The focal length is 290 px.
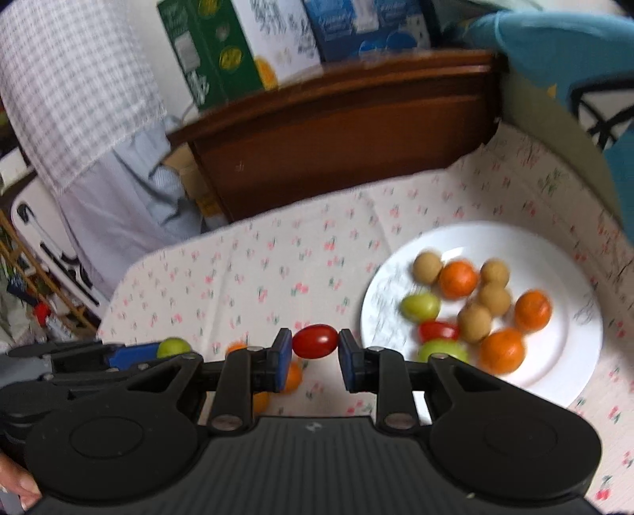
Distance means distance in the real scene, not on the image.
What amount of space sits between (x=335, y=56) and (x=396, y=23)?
6.11 inches

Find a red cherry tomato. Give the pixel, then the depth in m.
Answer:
(315, 340), 0.142 m

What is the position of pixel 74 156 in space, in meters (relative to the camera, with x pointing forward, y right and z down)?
(0.445, -0.508, -0.236)

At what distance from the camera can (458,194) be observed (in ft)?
1.062

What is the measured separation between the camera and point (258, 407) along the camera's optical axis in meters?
0.195

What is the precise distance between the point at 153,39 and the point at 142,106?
27.2cm

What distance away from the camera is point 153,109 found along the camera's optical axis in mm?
563

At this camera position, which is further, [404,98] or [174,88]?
[174,88]

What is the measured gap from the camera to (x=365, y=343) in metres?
0.210

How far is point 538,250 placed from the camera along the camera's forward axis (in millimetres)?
215

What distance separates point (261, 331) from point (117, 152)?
0.527 meters

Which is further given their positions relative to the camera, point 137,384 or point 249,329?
point 249,329

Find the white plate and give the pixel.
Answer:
(570, 380)

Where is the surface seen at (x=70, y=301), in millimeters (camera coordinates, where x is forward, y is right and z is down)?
(705, -771, 110)

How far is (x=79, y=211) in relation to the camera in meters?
0.524

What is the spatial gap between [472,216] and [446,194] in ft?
0.171

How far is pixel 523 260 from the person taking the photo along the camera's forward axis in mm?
220

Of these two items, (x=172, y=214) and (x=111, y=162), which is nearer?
(x=111, y=162)

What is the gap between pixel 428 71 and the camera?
0.274 m
